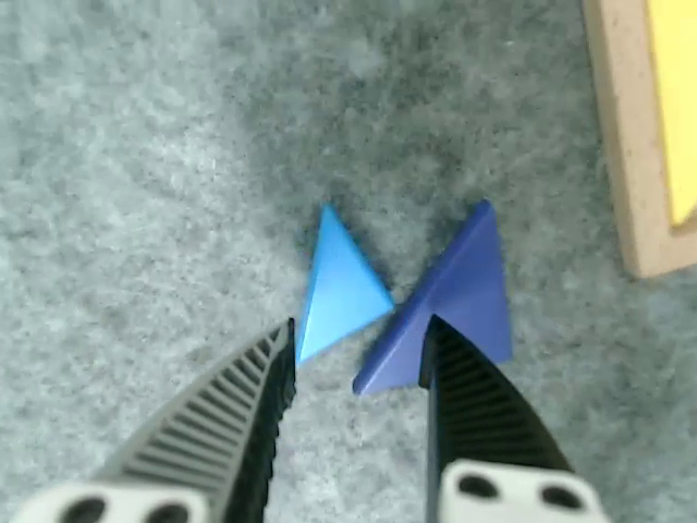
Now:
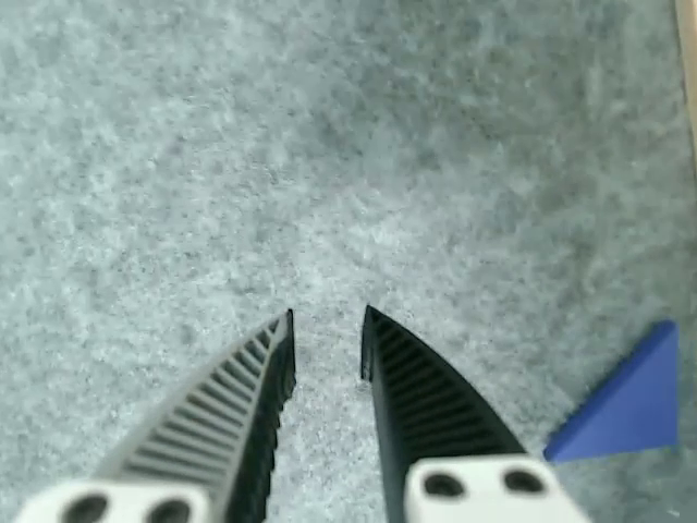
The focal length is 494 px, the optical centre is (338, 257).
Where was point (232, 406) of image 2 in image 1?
on the gripper
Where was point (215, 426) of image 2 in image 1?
on the gripper
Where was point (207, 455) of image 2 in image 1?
on the gripper
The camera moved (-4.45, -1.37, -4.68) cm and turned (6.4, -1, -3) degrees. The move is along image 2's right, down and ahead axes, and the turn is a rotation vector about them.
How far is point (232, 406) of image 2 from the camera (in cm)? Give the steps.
Match in image 1: it moves with the camera, so can't triangulate
Depth by eye ≈ 9.3 cm
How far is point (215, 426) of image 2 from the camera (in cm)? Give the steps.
Match in image 1: it moves with the camera, so can't triangulate
Depth by eye ≈ 8.8 cm
